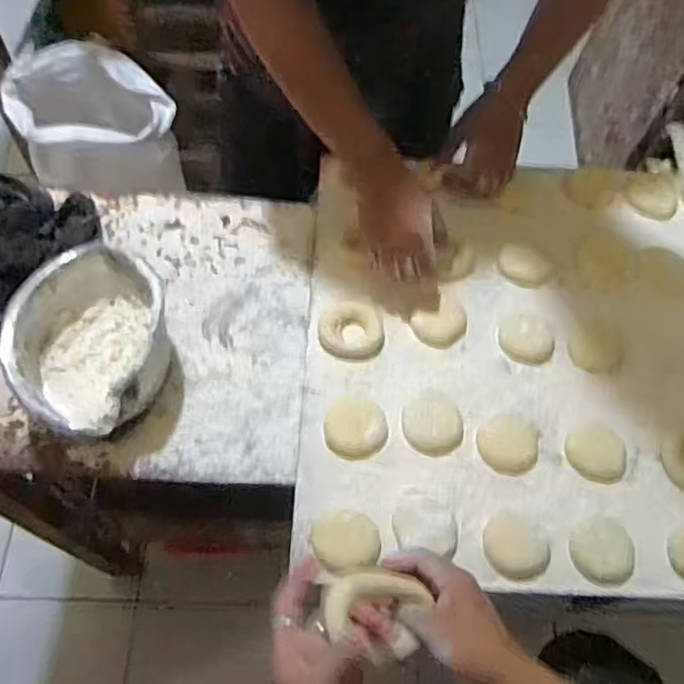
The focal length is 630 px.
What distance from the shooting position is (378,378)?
2.369 ft

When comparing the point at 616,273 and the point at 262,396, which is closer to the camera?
the point at 262,396

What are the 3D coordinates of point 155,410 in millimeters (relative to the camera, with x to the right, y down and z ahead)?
(-207, 77, 696)

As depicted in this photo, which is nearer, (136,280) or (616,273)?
(136,280)

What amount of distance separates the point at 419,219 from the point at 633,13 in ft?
4.764

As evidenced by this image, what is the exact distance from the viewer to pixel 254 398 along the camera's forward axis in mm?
712

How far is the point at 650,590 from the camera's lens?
24.28 inches

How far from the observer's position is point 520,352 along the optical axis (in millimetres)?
744

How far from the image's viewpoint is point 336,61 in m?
0.652

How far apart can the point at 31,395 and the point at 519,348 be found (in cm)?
53.1

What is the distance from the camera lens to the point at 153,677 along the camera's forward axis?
1229 mm

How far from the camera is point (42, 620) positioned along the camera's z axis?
127.7 centimetres

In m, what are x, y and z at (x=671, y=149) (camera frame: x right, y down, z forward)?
(0.780, -0.454, 1.526)

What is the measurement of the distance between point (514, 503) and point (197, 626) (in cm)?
90.7

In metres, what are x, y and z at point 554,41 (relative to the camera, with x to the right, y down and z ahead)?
(0.254, -0.358, 0.777)

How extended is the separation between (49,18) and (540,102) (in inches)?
59.29

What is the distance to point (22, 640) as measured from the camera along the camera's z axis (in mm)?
1261

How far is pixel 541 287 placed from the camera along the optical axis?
786mm

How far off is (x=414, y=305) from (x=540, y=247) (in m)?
0.203

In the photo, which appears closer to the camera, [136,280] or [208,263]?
[136,280]

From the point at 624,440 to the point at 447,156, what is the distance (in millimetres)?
425

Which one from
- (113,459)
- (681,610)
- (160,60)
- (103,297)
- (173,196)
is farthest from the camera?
(160,60)

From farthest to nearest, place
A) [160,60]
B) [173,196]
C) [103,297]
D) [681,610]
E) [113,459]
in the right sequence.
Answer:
[160,60]
[681,610]
[173,196]
[103,297]
[113,459]
